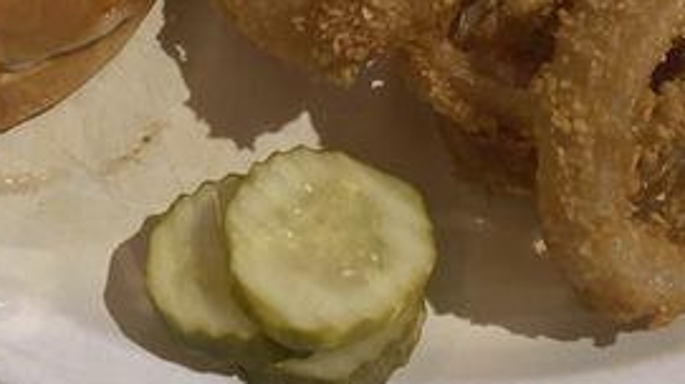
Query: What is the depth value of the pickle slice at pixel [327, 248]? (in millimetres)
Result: Roughly 402 mm.
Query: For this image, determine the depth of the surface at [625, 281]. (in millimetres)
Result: Roughly 400 mm.
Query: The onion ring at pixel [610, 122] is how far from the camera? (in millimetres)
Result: Roughly 401 mm.
